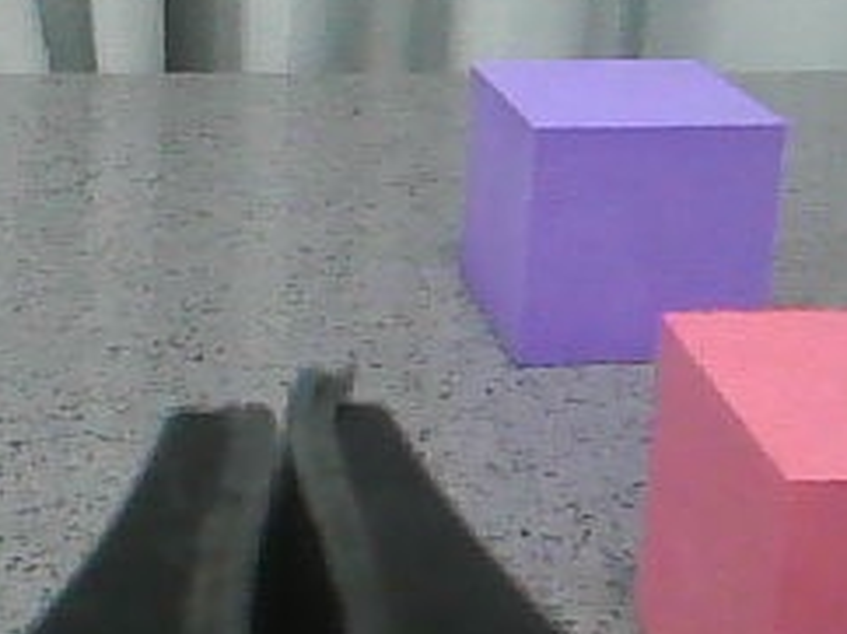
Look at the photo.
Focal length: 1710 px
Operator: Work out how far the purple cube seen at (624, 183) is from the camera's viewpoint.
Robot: 39.5 centimetres
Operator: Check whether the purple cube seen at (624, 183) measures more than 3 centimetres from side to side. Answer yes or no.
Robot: yes
